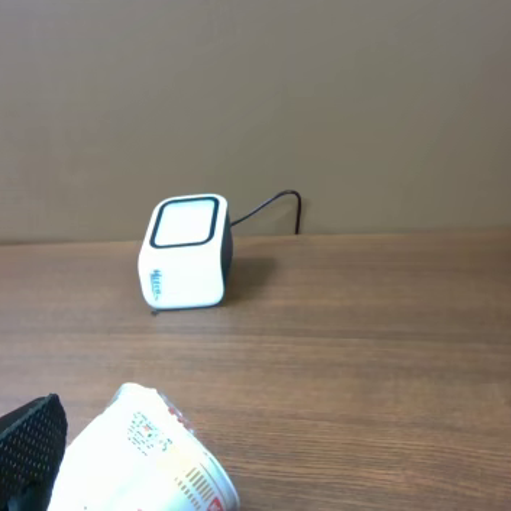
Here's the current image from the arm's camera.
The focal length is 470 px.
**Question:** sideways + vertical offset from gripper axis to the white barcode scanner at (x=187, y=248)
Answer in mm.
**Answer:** 111mm left; 132mm down.

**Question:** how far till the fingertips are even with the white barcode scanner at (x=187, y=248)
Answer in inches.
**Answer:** 14.8in.

